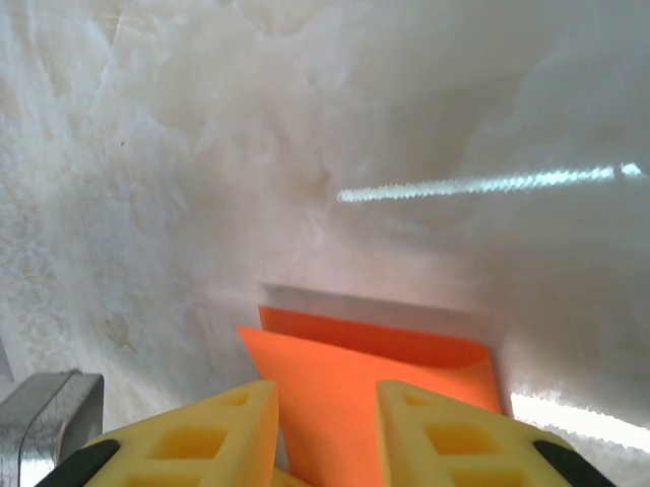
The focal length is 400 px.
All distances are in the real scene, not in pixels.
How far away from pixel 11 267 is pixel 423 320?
1.538 feet

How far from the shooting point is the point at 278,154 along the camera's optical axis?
0.428 ft

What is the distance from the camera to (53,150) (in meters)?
0.258

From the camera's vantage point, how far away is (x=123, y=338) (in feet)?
0.848

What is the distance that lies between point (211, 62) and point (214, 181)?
0.043m

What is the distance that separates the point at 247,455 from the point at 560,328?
7.1 centimetres

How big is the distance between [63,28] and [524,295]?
0.824ft

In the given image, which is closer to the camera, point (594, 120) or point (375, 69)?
point (594, 120)

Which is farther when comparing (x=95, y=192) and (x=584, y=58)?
(x=95, y=192)

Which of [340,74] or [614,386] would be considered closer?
[614,386]

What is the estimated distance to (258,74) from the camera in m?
0.128

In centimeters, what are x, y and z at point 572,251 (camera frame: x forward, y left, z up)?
(8.3, -5.2, -0.1)

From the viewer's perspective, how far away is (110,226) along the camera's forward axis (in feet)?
0.751

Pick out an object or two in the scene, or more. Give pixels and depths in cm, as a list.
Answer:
- sheet [330,406]: 14.5 cm

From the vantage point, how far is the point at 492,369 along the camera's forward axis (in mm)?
101

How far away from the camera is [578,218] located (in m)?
0.081

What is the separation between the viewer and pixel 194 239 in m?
0.175

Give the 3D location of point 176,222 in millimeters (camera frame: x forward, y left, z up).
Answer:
(182, 68, 11)
